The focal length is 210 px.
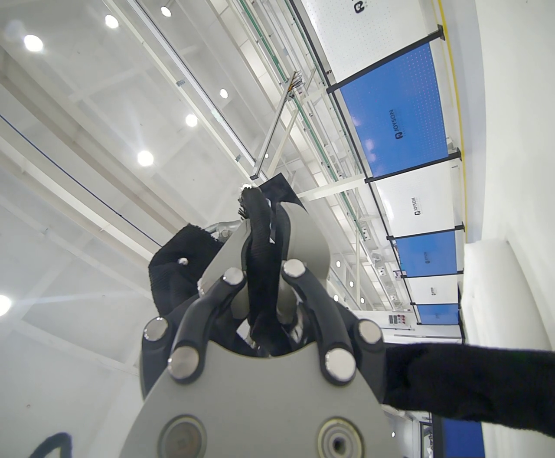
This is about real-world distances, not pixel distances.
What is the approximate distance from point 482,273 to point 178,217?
11.367ft

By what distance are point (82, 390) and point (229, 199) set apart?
3.431 metres

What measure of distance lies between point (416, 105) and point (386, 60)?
0.628 m

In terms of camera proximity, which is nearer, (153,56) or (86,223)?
(86,223)

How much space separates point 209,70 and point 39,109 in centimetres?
286.5

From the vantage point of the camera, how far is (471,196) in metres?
2.480

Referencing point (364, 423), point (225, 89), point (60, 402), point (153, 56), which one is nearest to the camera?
point (364, 423)

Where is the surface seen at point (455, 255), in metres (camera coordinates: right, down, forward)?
(3.367, 0.559, 3.483)

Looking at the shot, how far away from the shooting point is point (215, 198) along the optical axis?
3.910 metres

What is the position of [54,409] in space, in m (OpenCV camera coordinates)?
(-2.455, 2.157, 2.172)

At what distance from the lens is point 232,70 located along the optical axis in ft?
14.052

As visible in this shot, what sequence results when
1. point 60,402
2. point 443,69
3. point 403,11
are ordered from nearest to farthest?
point 403,11
point 443,69
point 60,402

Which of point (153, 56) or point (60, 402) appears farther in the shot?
point (153, 56)

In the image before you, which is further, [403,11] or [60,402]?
[60,402]

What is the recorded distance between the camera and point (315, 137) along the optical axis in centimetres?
458.6

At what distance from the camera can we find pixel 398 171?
2.925 metres

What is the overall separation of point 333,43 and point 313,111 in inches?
99.51

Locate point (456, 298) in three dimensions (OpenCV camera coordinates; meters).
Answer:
(4.053, 1.576, 4.130)

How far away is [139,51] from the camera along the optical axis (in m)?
3.043

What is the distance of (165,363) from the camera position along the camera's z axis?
0.217 feet

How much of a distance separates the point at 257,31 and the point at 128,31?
7.481 ft

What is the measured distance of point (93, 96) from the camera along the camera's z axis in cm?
260.9

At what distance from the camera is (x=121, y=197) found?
2.849 meters
